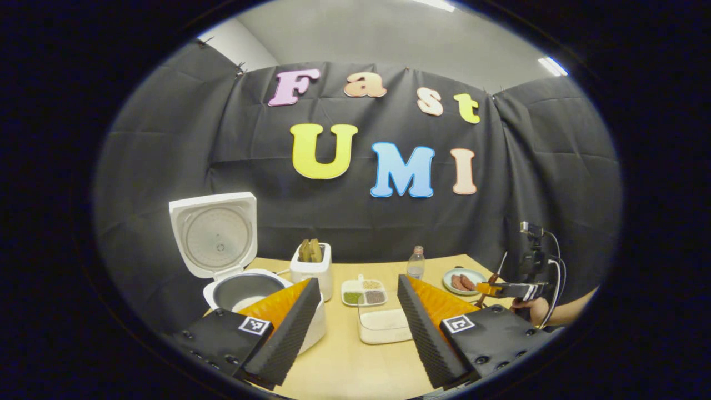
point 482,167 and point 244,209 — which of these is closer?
point 244,209

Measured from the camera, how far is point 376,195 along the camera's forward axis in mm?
955

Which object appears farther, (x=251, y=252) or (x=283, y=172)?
(x=283, y=172)

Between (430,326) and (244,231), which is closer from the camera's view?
(430,326)

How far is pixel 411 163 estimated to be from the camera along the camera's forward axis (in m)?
0.934

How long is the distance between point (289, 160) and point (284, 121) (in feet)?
0.881

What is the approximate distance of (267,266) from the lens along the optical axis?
0.844m

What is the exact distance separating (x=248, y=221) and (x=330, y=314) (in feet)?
1.519

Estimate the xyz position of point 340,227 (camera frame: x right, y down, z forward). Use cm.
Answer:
(-8.7, 15.7, 96.8)

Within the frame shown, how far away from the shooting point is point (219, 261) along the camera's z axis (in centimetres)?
38.1

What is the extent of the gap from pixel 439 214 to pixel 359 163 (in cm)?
58.6

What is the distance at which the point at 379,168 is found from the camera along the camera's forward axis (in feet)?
3.057

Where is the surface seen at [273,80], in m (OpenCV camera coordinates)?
(-0.547, -0.907, 0.800)

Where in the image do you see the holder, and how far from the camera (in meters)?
[312, 266], 0.573 meters

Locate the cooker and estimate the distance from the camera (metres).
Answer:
[244, 291], 0.434 metres

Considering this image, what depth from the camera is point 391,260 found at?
40.33 inches

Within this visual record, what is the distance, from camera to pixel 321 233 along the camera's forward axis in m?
0.964

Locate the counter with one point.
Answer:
(344, 366)

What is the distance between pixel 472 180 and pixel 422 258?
76.4 cm

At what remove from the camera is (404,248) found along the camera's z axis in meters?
1.014
